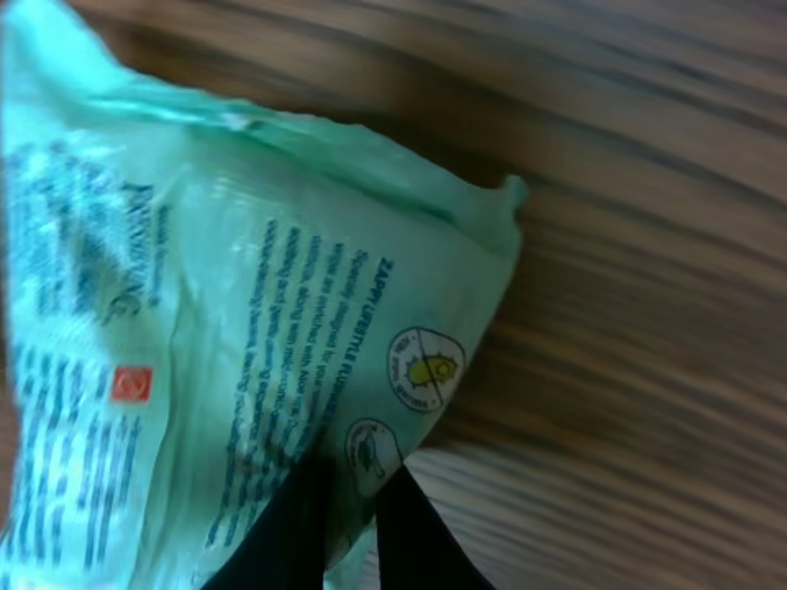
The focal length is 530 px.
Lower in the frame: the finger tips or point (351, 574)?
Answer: point (351, 574)
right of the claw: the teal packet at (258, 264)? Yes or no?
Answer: no
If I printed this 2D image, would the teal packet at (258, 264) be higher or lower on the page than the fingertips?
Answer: higher
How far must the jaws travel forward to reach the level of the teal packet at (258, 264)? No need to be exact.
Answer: 1 centimeter
